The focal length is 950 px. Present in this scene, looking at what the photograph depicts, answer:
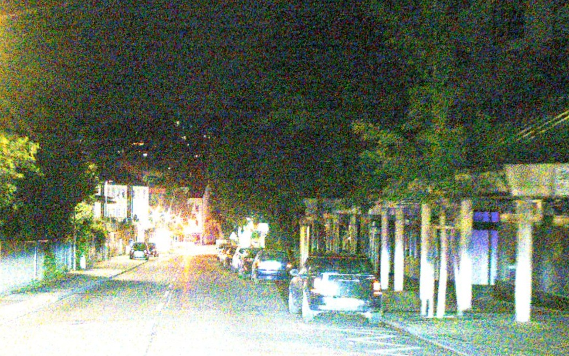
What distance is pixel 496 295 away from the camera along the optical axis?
1101 inches

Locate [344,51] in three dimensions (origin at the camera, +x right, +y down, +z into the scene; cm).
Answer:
(172, -346, 2784)

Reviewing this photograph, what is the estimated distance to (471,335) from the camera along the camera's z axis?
1733 centimetres

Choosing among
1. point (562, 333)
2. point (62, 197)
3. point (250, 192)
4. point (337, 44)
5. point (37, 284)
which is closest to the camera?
point (562, 333)

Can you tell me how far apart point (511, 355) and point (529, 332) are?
3.55 m

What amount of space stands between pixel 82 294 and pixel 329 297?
44.0 feet

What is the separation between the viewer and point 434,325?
1876 centimetres

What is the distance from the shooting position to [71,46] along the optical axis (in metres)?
28.0

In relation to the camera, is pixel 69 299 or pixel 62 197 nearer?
pixel 69 299

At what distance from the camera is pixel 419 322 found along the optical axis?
19.3 meters

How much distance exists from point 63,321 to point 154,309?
386 centimetres

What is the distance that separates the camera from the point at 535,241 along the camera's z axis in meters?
24.0

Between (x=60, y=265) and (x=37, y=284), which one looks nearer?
(x=37, y=284)

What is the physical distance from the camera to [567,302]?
71.9ft

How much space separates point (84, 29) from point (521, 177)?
46.1 feet

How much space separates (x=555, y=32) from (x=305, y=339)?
56.0 ft

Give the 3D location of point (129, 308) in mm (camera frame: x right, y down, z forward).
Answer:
(-3873, 3111, 23344)

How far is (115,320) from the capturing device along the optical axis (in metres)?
19.4

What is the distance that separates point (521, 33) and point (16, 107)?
52.1 ft

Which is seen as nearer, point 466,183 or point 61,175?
point 466,183

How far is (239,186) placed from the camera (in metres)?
58.2

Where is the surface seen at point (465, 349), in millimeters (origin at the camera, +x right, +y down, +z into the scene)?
(2875, 2596, 15204)

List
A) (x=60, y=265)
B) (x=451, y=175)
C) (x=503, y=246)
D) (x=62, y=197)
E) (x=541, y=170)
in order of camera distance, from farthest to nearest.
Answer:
(x=60, y=265) → (x=62, y=197) → (x=503, y=246) → (x=451, y=175) → (x=541, y=170)
